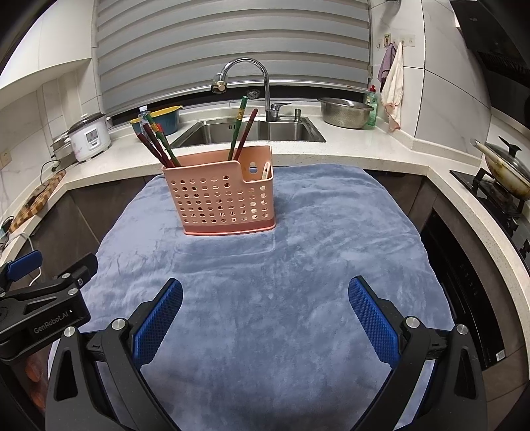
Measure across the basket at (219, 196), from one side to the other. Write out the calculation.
Actual size ~ 15.6 cm
Edge pixels: (215, 151), (225, 234)
Size in pixels = sqrt((225 - 215)**2 + (234 - 151)**2) = 84 px
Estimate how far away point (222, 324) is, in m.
0.248
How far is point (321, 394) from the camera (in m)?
0.169
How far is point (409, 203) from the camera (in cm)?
66.5
